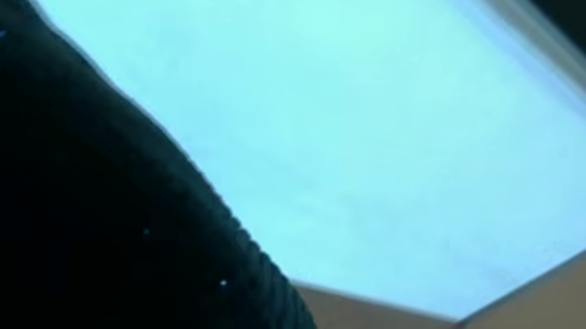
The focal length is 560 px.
(1) Tell me: the spot at 184,29 or the spot at 379,188, which is nearer the camera?
Solution: The spot at 184,29.
(2) Does the gap between the lens and the spot at 551,89 exceed 40 cm?
Solution: Yep.
(3) In this picture, how far from the camera is the spot at 338,193?
Solution: Roughly 58.2 cm.
(4) Depth to the spot at 520,242, please.
Solution: Roughly 77.2 cm.
